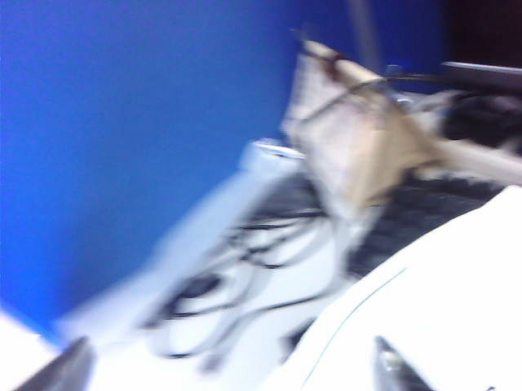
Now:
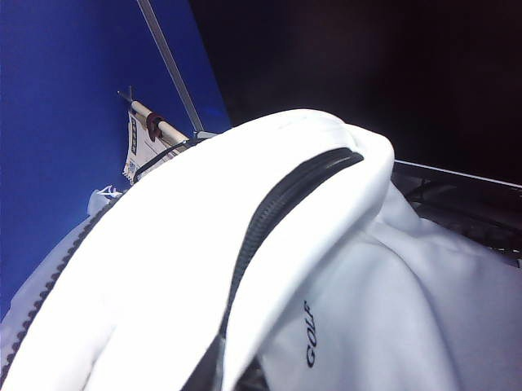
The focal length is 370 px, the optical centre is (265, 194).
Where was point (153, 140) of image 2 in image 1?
[324, 85]
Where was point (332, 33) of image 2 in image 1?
out of view
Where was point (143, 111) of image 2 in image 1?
[316, 49]
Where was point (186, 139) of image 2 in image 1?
[375, 78]
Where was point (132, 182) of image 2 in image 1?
[289, 139]
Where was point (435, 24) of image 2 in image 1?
out of view
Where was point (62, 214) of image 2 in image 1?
[216, 163]
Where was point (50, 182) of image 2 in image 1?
[208, 126]
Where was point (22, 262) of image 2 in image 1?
[173, 207]
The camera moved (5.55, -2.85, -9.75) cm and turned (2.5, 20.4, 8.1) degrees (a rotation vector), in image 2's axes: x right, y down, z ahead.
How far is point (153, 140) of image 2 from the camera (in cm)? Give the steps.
Match in image 1: (324, 85)
Lens distortion: small
Corrected for the turn = (324, 85) rotated by (-2.5, -20.4, -8.1) degrees = (176, 103)
Parallax in y = 103 − 140 = -37 px
Pixels from centre = 103 − 194 = -91 px
Depth = (focal length × move down − pixels from centre × move ahead) / parallax = (370 × (-2.85) − (-91) × (-9.75)) / (-37) = (-1054.5 − 887.25) / (-37) = -1941.75 / (-37) = 52.5 cm
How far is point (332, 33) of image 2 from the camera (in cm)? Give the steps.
Match in image 1: out of view, so can't triangulate
Depth ≈ 30.3 cm
